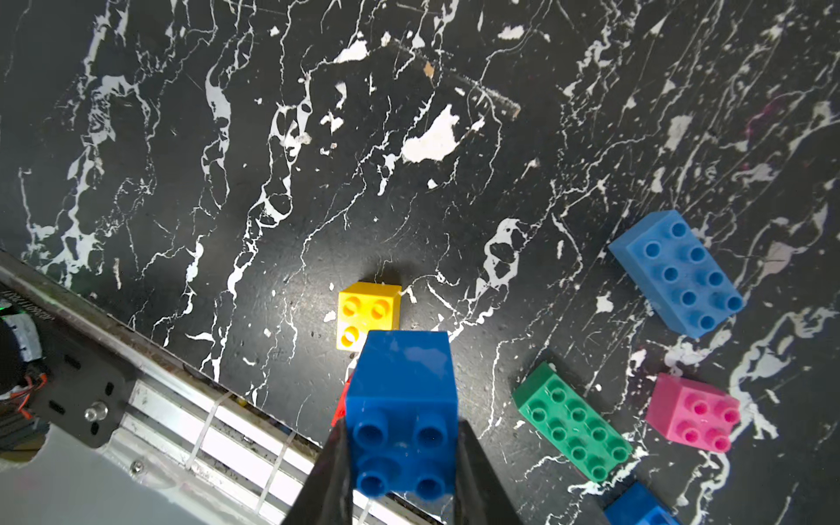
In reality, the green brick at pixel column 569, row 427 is 3.1 cm wide.
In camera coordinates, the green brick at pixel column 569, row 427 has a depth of 17.8 cm.
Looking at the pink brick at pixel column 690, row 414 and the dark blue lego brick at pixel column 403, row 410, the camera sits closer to the dark blue lego brick.
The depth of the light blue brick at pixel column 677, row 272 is 16.0 cm.
